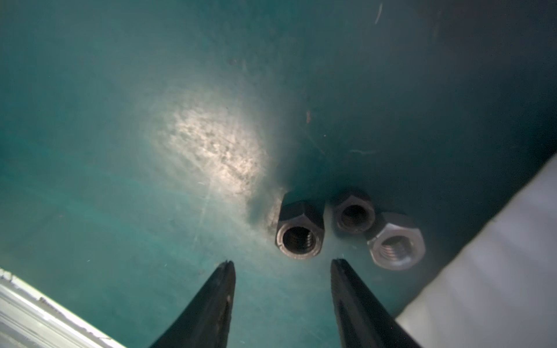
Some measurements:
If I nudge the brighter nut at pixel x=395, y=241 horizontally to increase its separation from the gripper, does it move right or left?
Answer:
right
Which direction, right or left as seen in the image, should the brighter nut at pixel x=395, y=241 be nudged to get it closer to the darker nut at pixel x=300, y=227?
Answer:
left
